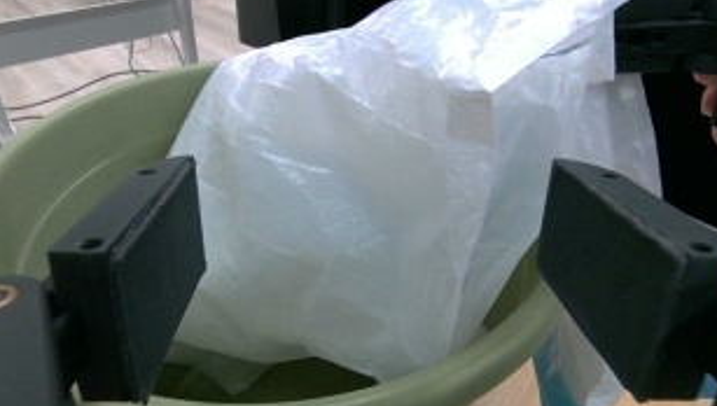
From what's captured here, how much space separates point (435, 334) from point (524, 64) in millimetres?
73

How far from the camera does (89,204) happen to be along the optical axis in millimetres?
229

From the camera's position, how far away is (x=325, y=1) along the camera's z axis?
1.66 metres

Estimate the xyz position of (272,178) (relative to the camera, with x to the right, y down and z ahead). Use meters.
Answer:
(-0.026, -0.007, 0.152)

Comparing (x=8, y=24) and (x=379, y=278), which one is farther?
(x=8, y=24)

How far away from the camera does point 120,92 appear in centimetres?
23.5

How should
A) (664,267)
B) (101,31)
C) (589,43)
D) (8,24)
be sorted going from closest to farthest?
(664,267) < (589,43) < (8,24) < (101,31)

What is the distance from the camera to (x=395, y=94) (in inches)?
5.26

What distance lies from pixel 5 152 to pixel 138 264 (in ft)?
0.50

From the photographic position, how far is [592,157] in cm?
14.4

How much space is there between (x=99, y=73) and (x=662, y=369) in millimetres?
2526

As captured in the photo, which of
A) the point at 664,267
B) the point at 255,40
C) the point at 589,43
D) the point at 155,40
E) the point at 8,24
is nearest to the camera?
the point at 664,267

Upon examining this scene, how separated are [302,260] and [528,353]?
68mm

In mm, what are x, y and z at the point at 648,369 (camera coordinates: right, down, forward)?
(41, 24, 72)

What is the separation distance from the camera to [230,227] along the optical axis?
0.528 ft

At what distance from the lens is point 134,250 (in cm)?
7.4

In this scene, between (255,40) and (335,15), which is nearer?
(335,15)

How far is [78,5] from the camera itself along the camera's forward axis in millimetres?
2962

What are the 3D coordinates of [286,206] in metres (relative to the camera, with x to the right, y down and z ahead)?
(-0.022, 0.001, 0.151)

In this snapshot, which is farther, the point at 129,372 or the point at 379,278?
the point at 379,278

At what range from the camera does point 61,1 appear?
118.25 inches

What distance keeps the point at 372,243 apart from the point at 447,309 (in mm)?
27
